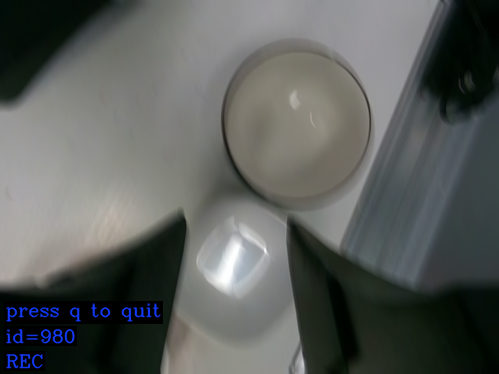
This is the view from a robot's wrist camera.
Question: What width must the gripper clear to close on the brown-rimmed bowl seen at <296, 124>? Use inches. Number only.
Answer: 4.4

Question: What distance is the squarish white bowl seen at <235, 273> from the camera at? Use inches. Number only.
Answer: 10.5

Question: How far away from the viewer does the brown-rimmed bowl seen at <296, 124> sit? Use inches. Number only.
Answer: 11.0

